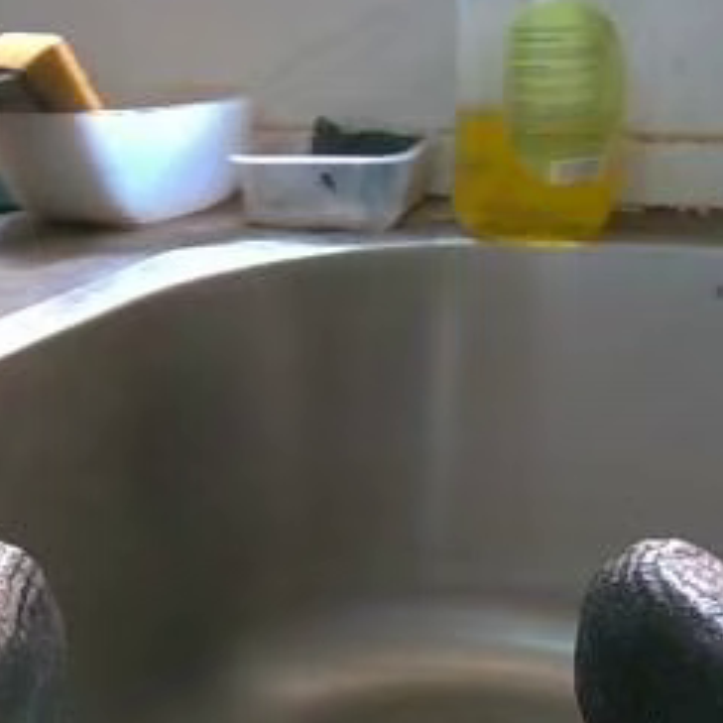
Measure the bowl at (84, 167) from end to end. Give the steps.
Real span ≈ 10.7 cm
Edge pixels: (4, 174), (229, 157)
Span in the image = sqrt((229 - 4)^2 + (174 - 157)^2) = 226 px
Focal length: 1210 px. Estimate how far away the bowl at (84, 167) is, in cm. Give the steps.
Distance from the camera = focal length * real span / span in the image = 1210 * 10.7 / 226 = 57.3 cm
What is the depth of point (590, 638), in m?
0.101
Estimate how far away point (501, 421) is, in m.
0.515
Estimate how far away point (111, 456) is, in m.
0.435
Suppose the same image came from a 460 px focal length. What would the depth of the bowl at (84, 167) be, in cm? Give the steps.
Distance from the camera = focal length * real span / span in the image = 460 * 10.7 / 226 = 21.8 cm
